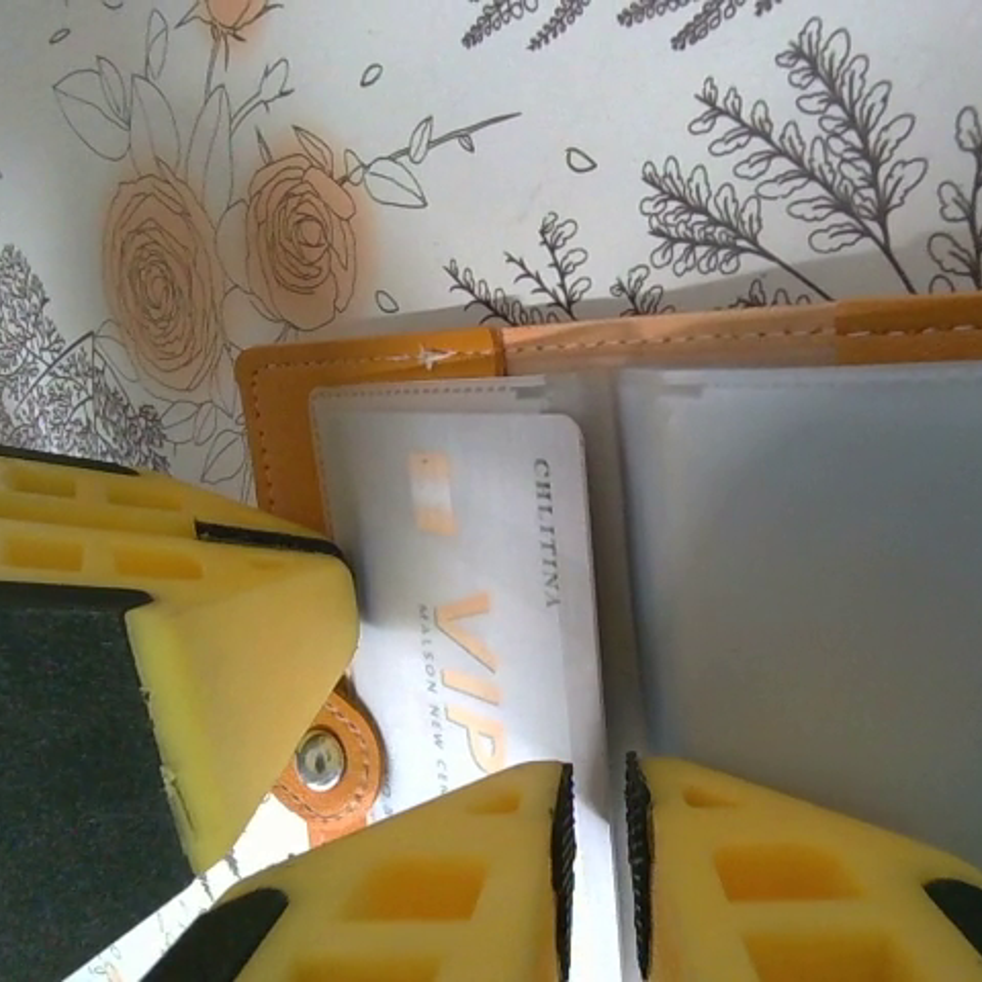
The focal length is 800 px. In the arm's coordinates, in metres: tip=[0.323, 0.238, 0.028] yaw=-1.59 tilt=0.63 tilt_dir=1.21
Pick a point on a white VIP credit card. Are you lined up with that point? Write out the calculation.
White VIP credit card: pixel (455, 510)
Going straight down, the gripper lands at: (616, 781)
Error right in the image ~ -0.027 m
Error up in the image ~ 0.029 m
Image right, in the arm's axes = (cos(yaw), sin(yaw)) = (cos(-1.59), sin(-1.59)) = (-0.019, -1.000)
Image up, in the arm's axes = (-sin(yaw), cos(yaw)) = (1.000, -0.019)
Move = error right * image right + error up * image up = -0.027 * (-0.019, -1.000) + 0.029 * (1.000, -0.019) = (0.030, 0.026) m
Goal = tip + move = (0.323, 0.238) + (0.030, 0.026) = (0.353, 0.264) m
Distance to move = sqrt(0.030**2 + 0.026**2) = 0.040 m
Lined up (within 0.02 m)? 0.040 >= 0.02, so no
